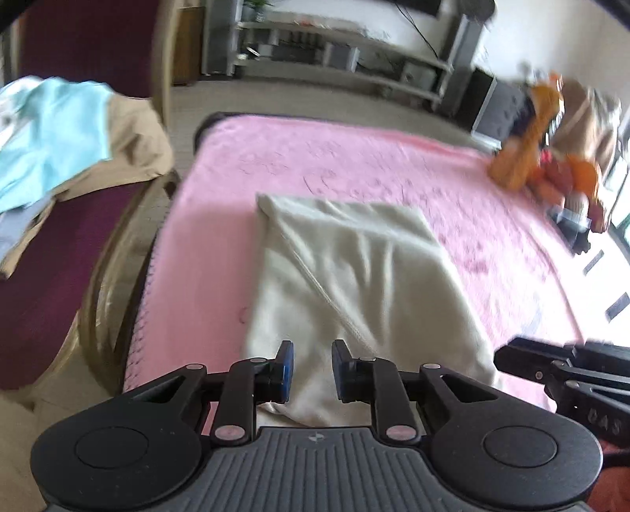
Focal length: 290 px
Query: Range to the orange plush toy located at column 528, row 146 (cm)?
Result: roughly 42.8 cm
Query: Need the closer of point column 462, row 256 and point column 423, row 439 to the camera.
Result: point column 423, row 439
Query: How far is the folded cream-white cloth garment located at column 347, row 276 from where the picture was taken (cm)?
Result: roughly 23.8 cm
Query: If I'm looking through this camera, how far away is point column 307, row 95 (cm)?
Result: roughly 171.5 cm
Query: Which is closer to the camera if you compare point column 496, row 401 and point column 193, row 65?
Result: point column 496, row 401
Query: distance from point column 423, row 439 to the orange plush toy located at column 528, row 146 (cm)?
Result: roughly 62.2 cm
